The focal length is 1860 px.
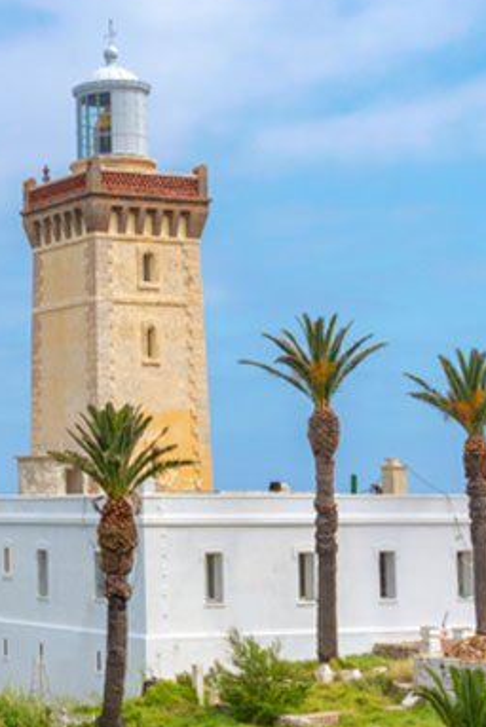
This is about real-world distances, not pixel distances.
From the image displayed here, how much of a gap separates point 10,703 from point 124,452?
5100 mm

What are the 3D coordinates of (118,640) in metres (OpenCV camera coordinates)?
(-2.35, 5.23, 35.41)

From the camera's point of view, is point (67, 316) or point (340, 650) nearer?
point (340, 650)

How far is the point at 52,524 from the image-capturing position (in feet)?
141

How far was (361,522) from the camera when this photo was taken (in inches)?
1702

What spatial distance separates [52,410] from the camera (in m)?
50.6

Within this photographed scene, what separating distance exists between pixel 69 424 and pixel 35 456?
172cm

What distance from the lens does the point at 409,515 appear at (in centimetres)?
4402

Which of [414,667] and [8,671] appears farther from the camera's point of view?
[8,671]

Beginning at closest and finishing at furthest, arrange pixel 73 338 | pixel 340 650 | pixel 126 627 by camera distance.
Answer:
pixel 126 627, pixel 340 650, pixel 73 338

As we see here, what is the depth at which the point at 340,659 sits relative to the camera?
40812 mm

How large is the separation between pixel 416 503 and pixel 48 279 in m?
13.1

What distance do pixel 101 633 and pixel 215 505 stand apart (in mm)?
3667

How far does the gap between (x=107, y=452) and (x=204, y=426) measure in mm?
14656

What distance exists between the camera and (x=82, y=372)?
161 feet

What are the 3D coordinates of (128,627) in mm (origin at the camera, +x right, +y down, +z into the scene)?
(-2395, 5504, 39115)

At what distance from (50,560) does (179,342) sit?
29.8 feet

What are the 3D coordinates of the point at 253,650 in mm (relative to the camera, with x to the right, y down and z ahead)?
(204, 5552, 36283)

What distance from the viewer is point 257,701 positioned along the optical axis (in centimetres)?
3515

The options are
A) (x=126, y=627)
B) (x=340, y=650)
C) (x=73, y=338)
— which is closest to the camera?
(x=126, y=627)

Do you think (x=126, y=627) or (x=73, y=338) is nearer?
(x=126, y=627)

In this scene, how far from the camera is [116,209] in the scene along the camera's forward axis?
4912 cm

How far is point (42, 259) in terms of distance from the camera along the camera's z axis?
5173 cm
